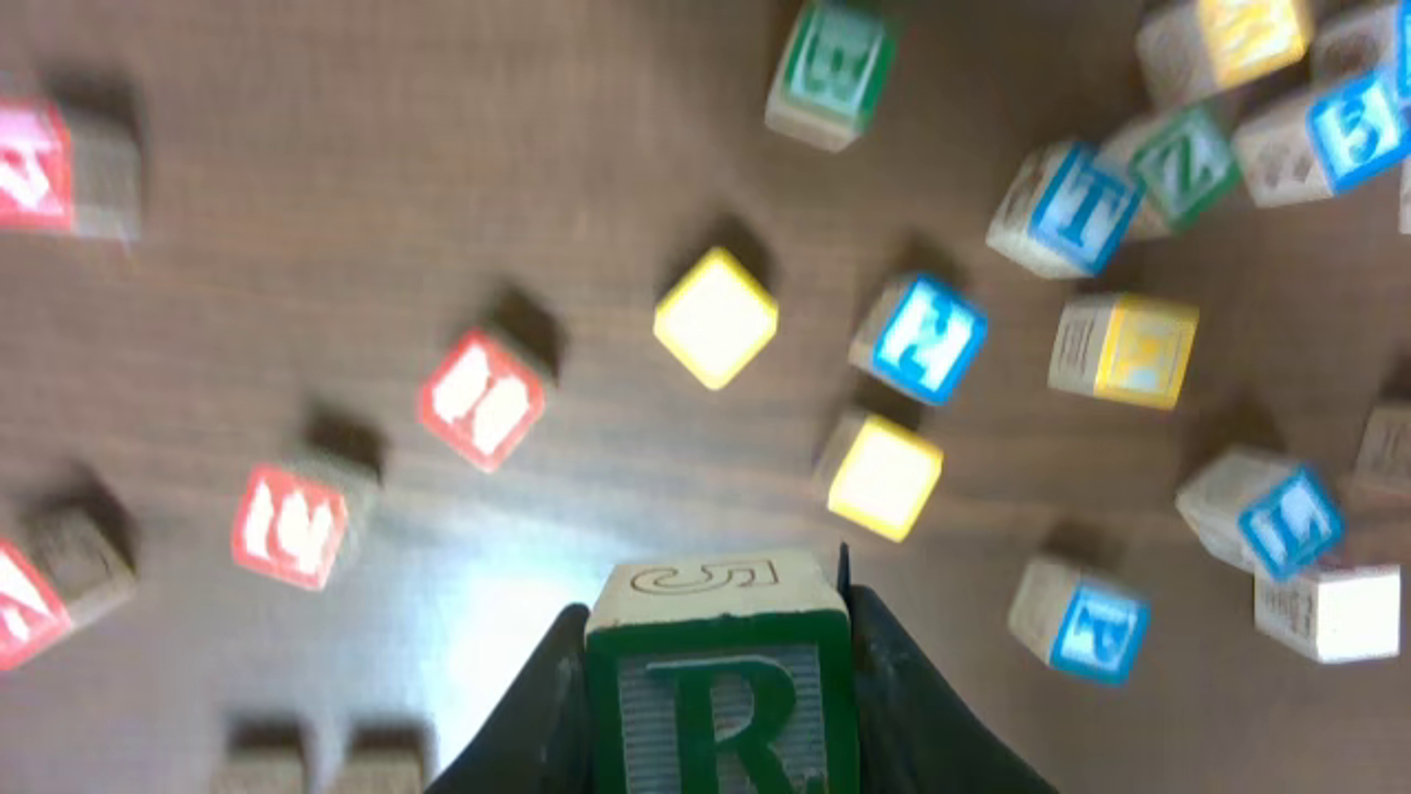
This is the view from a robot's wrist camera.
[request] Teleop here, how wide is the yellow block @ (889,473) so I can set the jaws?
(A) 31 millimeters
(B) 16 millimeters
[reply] (A) 31 millimeters
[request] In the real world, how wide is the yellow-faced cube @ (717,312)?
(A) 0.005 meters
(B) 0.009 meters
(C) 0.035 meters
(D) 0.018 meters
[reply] (C) 0.035 meters
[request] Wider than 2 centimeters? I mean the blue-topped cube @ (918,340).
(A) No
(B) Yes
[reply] (B) Yes
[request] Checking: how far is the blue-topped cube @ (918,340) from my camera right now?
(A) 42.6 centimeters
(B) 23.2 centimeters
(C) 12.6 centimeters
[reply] (B) 23.2 centimeters
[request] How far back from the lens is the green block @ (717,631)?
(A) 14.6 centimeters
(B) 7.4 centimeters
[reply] (B) 7.4 centimeters
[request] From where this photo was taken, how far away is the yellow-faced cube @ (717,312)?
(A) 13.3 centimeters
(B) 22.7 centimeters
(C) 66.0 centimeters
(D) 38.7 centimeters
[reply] (B) 22.7 centimeters
